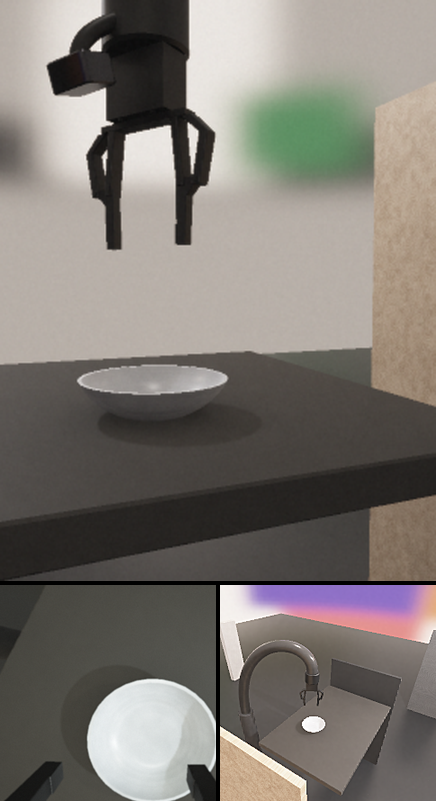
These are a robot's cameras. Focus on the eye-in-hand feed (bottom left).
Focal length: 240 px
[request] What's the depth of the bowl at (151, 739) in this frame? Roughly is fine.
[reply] 0.26 meters.
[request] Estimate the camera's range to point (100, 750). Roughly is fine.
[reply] About 0.25 meters from the camera.
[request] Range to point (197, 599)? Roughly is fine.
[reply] 0.24 meters.
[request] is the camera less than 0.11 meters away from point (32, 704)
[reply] No.
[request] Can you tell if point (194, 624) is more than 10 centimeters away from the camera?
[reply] Yes.
